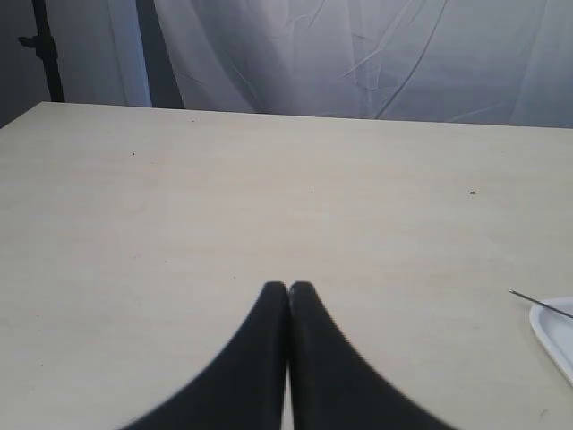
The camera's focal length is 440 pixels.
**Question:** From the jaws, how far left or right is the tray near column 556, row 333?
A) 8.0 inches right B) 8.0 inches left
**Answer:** A

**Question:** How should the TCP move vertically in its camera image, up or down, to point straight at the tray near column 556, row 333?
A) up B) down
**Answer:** B

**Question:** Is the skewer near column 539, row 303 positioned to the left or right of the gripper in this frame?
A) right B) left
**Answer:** A

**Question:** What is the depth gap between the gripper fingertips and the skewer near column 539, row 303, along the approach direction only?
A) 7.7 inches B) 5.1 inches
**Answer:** A

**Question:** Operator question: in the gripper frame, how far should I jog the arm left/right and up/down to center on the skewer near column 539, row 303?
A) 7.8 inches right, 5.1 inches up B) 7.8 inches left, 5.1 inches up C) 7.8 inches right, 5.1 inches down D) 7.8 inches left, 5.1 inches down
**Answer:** C

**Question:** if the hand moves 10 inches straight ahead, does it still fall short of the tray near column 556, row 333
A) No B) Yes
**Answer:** A

